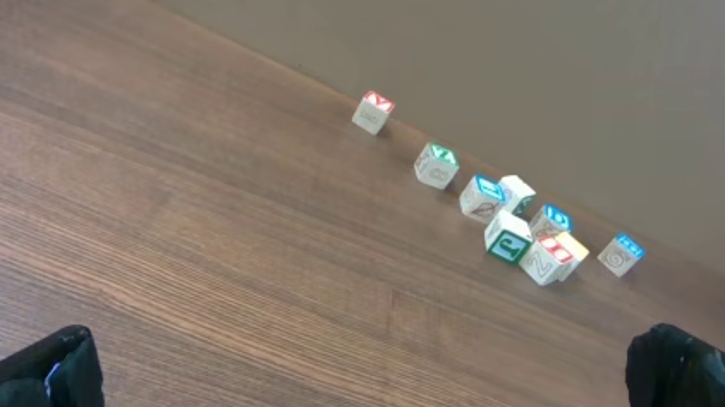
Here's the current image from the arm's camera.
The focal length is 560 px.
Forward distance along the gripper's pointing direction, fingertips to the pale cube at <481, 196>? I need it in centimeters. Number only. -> 38.1
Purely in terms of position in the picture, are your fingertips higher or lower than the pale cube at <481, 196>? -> lower
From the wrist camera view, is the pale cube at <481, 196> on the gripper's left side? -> no
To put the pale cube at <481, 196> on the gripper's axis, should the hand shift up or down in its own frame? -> down
